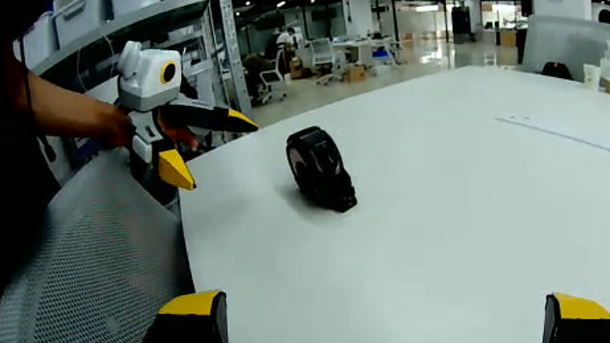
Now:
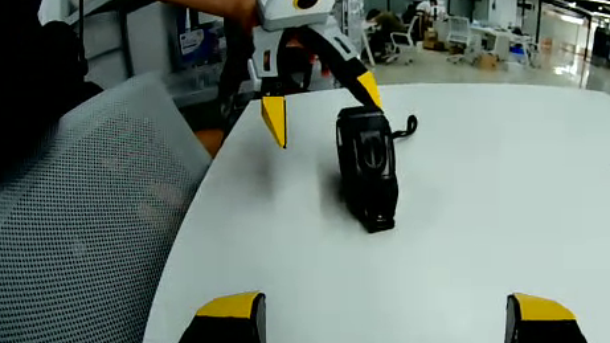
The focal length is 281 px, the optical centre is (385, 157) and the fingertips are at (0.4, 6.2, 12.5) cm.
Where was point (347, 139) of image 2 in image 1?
[305, 153]
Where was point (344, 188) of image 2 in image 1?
[311, 190]
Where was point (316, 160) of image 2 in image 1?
[273, 186]
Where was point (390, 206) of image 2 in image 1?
[350, 189]
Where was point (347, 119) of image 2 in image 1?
[298, 141]
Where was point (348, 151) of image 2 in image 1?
[308, 160]
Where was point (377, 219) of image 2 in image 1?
[345, 200]
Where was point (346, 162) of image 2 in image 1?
[304, 172]
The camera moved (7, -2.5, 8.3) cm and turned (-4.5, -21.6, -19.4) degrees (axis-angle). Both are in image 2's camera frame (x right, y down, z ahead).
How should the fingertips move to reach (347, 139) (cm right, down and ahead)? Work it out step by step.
Same point in image 1: (305, 153)
Lens distortion: small
Corrected for the turn = (305, 153) rotated by (4.5, 21.6, 19.4) degrees = (420, 123)
Parallax in x = 420 - 347 = 73 px
Pixels from centre = 420 - 385 = 35 px
Depth = (focal length · move right - pixels from centre · move ahead) / parallax = (281 · 7 - 35 · 8.3) / 73 = (1967 - 290.5) / 73 = 1676.5 / 73 = 23.0 cm
Right of the camera = (x - centre x) · depth / focal length = (347 - 385) · 23.0 / 281 = -3.1 cm
Down from the camera = (y - centre y) · depth / focal length = (139 - 157) · 23.0 / 281 = -1.5 cm
From the fingertips = (right, down, depth) - fingertips = (-3.1, -1.5, 23.0) - (0.4, 6.2, 12.5) = (-3.5, -7.7, 10.5) cm
Between the fingers? no
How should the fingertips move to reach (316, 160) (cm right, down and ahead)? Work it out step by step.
Same point in image 1: (273, 186)
Lens distortion: too large to triangulate
Depth ≈ 33.0 cm
Right of the camera ≈ -8.3 cm
Down from the camera ≈ 0.4 cm
From the fingertips = (right, down, depth) - fingertips = (-8.3, 0.4, 33.0) - (0.4, 6.2, 12.5) = (-8.7, -5.8, 20.5) cm
Between the fingers? no
